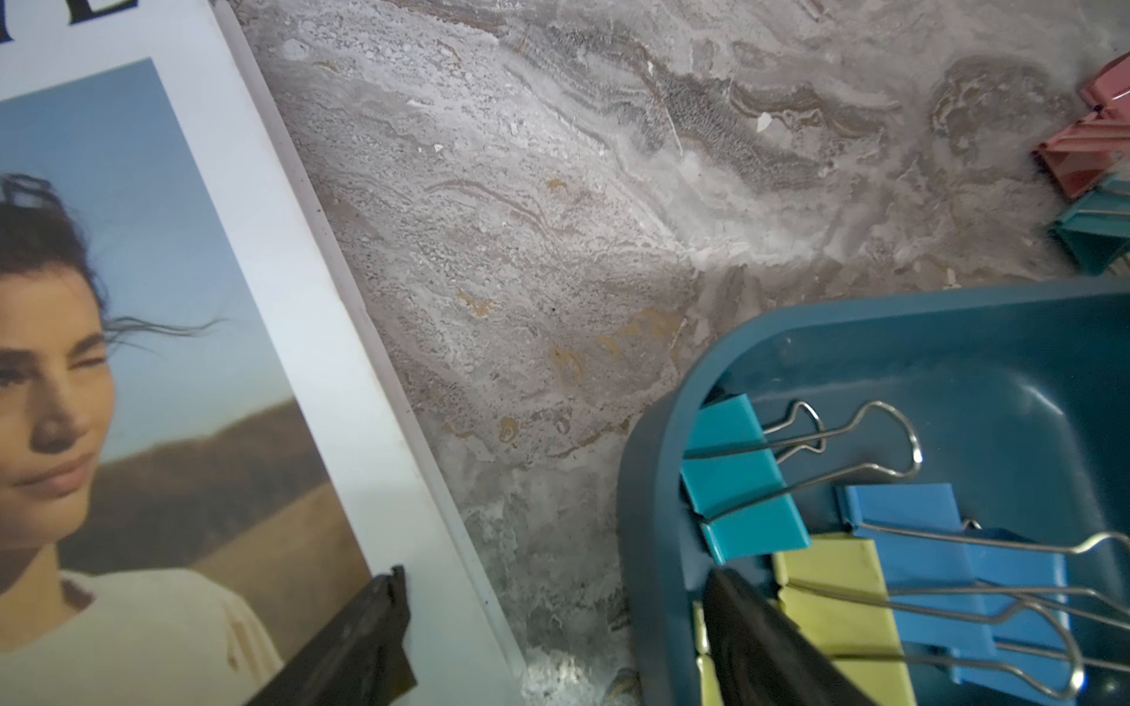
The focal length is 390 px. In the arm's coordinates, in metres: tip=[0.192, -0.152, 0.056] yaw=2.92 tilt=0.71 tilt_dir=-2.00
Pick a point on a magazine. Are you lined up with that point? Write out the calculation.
Magazine: pixel (221, 474)
Where the gripper would land if lowered straight down: (536, 535)
Gap right in the image: about -0.079 m
Gap up in the image: about 0.023 m
Image right, in the arm's axes = (cos(yaw), sin(yaw)) = (cos(2.92), sin(2.92)) = (-0.976, 0.220)
Image up, in the arm's axes = (-sin(yaw), cos(yaw)) = (-0.220, -0.976)
Move = gap right * image right + gap up * image up = -0.079 * (-0.976, 0.220) + 0.023 * (-0.220, -0.976) = (0.072, -0.040) m
New position = tip + move = (0.192, -0.152) + (0.072, -0.040) = (0.264, -0.192) m
Length of the move = sqrt(0.072^2 + (-0.040)^2) = 0.082 m
Lined up (within 0.02 m)? 0.082 >= 0.02, so no
